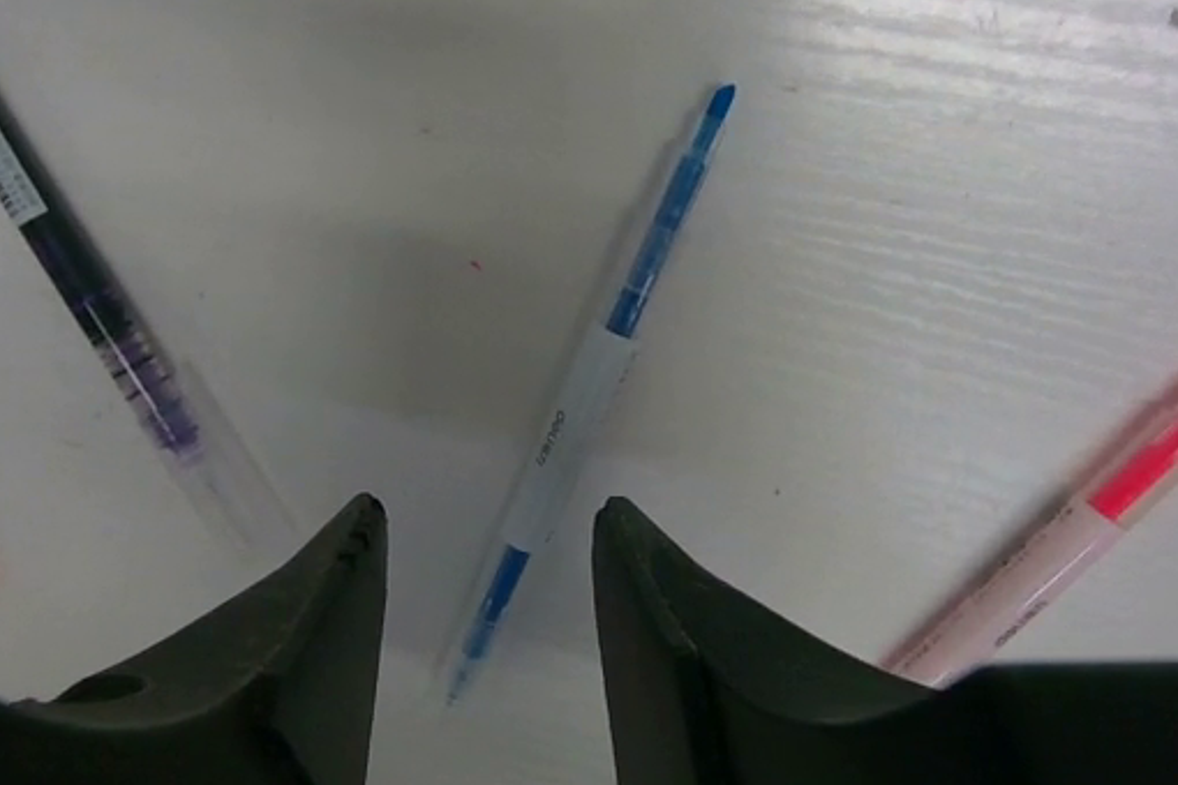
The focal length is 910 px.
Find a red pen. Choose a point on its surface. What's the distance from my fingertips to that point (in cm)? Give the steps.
Where the fingertips would meet: at (489, 516), depth ~ 14.9 cm
Red pen: at (1031, 576), depth ~ 16.4 cm
Forward = object depth - fingertip depth = 16.4 - 14.9 = 1.5 cm
Right of the fingertips ~ 9.9 cm
Down from the fingertips ~ 1.4 cm
Total distance = sqrt(forward**2 + right**2 + down**2) = sqrt(1.5**2 + 9.9**2 + 1.4**2) = 10.1 cm
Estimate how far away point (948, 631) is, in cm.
17.2
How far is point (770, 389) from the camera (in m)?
0.164
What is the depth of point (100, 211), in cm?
17.8
